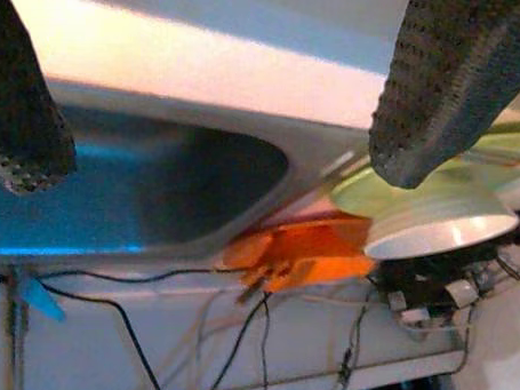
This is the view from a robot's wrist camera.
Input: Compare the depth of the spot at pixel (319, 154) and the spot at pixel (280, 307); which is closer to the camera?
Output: The spot at pixel (319, 154).
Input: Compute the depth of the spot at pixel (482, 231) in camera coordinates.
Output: 52.5 cm.
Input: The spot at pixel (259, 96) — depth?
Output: 31.0 cm.
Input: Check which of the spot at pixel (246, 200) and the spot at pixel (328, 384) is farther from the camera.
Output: The spot at pixel (328, 384).
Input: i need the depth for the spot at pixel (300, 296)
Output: 83.0 cm.
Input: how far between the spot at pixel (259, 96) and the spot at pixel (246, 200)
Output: 24.5 cm.
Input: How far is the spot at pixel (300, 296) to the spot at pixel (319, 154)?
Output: 47.4 cm.
